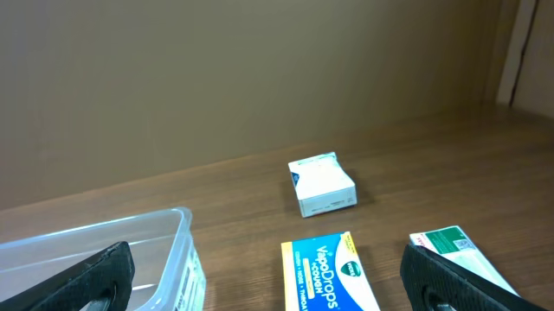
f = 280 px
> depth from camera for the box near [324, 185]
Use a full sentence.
From the viewpoint of this photo, the box near [324, 185] is 39.9 centimeters away.
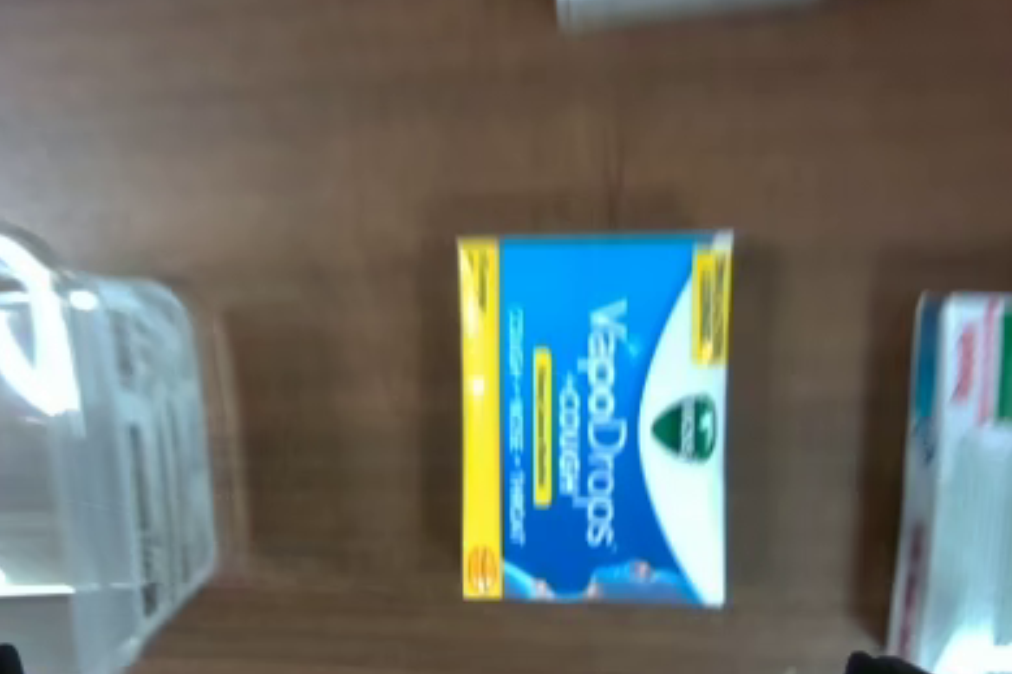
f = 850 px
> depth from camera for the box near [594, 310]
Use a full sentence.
From the viewpoint of this photo, the box near [594, 310] is 24.8 centimeters away.
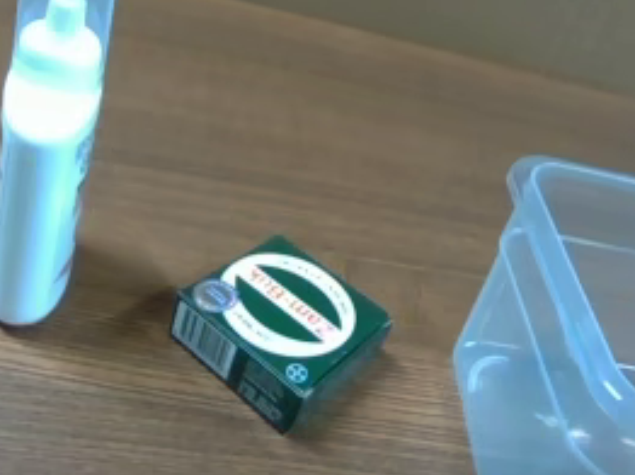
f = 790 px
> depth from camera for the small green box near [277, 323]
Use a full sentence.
From the viewpoint of this photo, the small green box near [277, 323] is 30.0 centimeters away.
